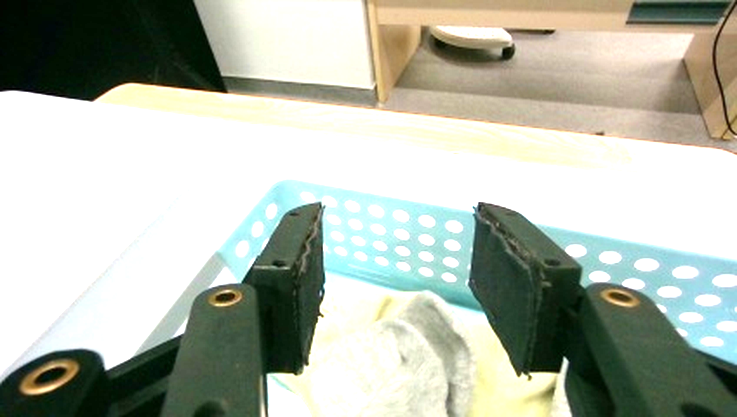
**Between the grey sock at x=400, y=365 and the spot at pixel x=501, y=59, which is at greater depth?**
the spot at pixel x=501, y=59

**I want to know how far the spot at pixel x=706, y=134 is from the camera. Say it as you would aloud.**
one hundred twenty-two centimetres

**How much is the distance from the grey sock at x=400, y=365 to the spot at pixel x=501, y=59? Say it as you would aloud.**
one hundred seventy-eight centimetres

